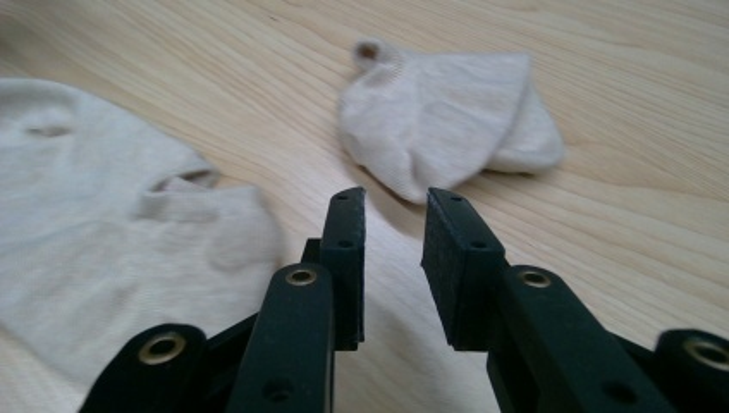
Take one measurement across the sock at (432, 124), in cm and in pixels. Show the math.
True size ≈ 9.8 cm
Endpoints: (341, 115), (560, 137)
Apparent size = √((560 − 341)² + (137 − 115)²) = 220 px
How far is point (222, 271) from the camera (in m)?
0.133
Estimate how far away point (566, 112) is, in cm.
18.5
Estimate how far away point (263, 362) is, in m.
0.053
